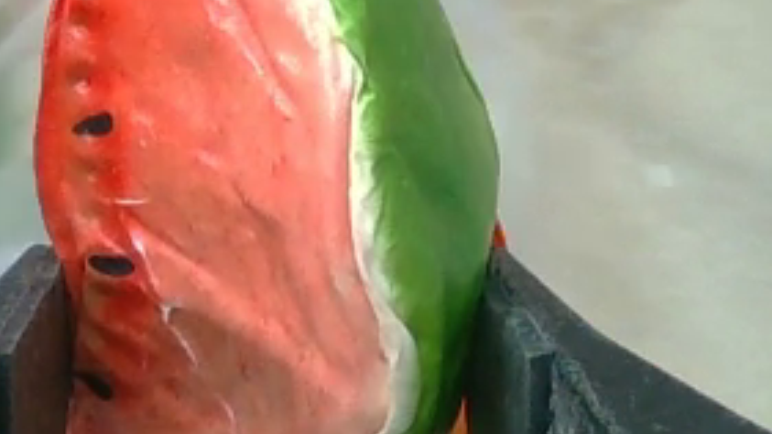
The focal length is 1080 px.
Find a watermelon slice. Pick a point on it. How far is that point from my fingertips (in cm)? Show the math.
Where the fingertips would meet: pixel (273, 272), depth ≈ 15.0 cm
Watermelon slice: pixel (267, 141), depth ≈ 11.4 cm
Ahead = object depth − fingertip depth = 11.4 − 15.0 = -3.6 cm
Right of the fingertips ≈ 0.0 cm
Down from the fingertips ≈ -1.7 cm
Total distance = √(ahead² + right² + down²) = √((-3.6)² + 0.0² + (-1.7)²) = 4.0 cm
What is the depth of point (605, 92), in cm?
36.6
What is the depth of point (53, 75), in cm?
12.8
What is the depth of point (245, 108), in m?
0.115
